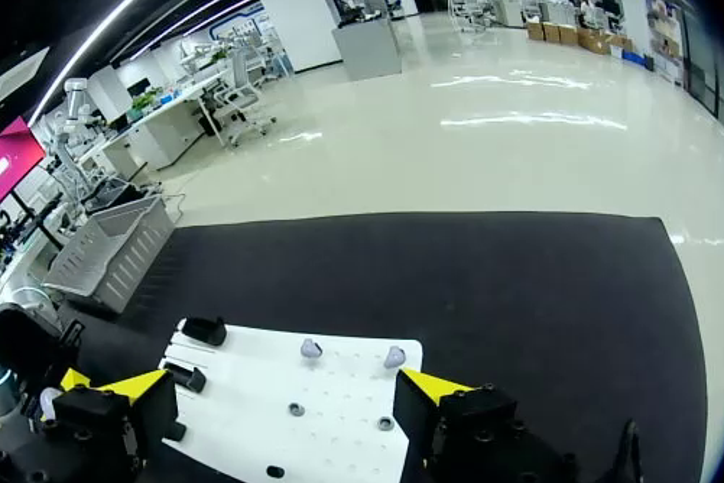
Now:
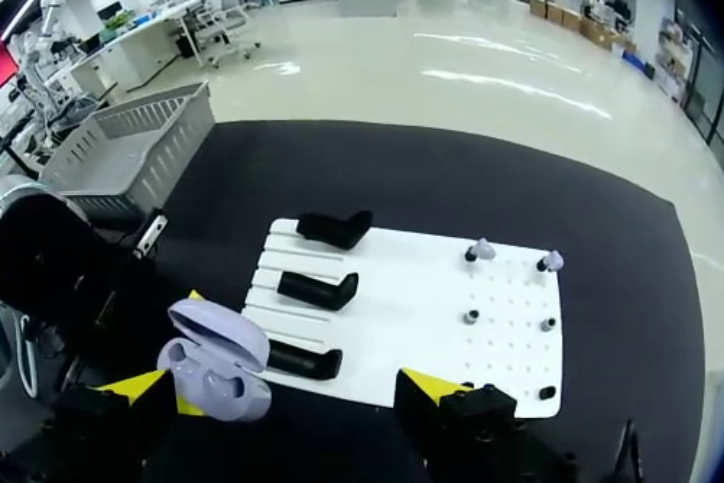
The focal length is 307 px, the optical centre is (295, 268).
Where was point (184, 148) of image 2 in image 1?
[143, 255]
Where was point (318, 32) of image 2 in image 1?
[329, 101]
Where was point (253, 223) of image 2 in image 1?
[172, 321]
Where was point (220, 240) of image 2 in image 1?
[151, 333]
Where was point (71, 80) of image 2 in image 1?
[104, 158]
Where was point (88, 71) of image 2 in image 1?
[120, 149]
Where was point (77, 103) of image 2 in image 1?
[107, 183]
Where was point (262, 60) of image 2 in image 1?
[277, 135]
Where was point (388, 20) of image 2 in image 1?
[395, 78]
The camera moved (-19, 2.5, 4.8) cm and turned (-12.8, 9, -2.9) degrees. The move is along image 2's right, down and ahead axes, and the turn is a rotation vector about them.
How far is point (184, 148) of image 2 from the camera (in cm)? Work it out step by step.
Match in image 1: (143, 255)
Lens distortion: too large to triangulate
Depth ~ 39.8 cm
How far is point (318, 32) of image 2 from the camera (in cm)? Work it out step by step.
Match in image 1: (329, 101)
Lens distortion: too large to triangulate
Depth ~ 247.7 cm
